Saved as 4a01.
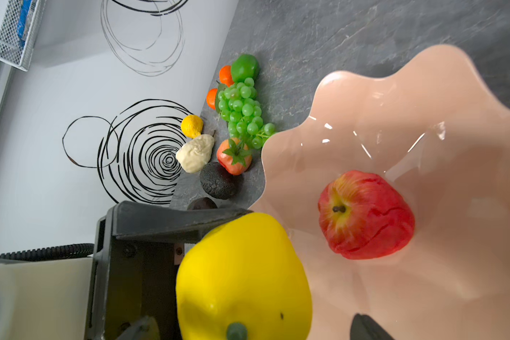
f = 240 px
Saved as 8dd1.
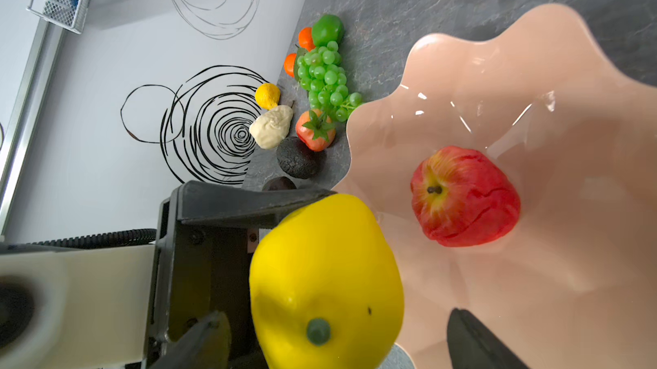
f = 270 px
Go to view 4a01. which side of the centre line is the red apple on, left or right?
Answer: right
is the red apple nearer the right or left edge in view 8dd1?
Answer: right
